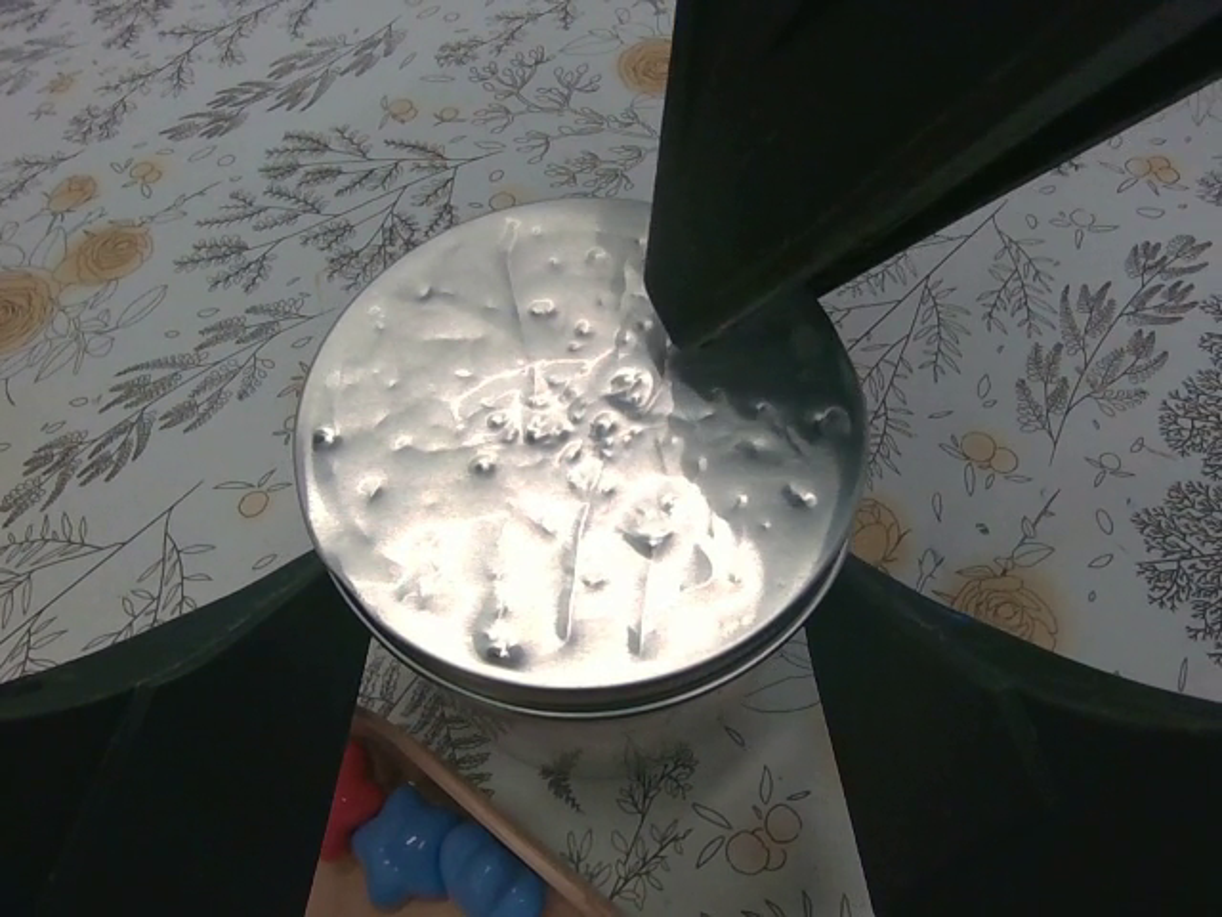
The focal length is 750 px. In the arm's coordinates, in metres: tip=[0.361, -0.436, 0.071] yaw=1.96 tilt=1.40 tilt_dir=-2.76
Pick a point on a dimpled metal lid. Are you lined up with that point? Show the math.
Dimpled metal lid: pixel (575, 514)
Spot straight below the gripper: (589, 556)
Offset right in the image ≈ -0.002 m
Offset up in the image ≈ -0.014 m (as if seen from straight overhead; perspective puts the point's pixel above the landing spot)
Image right, in the arm's axes = (cos(yaw), sin(yaw)) = (cos(1.96), sin(1.96)) = (-0.379, 0.925)
Image up, in the arm's axes = (-sin(yaw), cos(yaw)) = (-0.925, -0.379)
Move = offset right × image right + offset up × image up = -0.002 × (-0.379, 0.925) + (-0.014) × (-0.925, -0.379) = (0.014, 0.003) m
Goal = tip + move = (0.361, -0.436) + (0.014, 0.003) = (0.375, -0.433) m
Distance to move = √(0.014² + 0.003²) = 0.014 m
Lined up (within 0.02 m)? 0.014 < 0.02, so yes
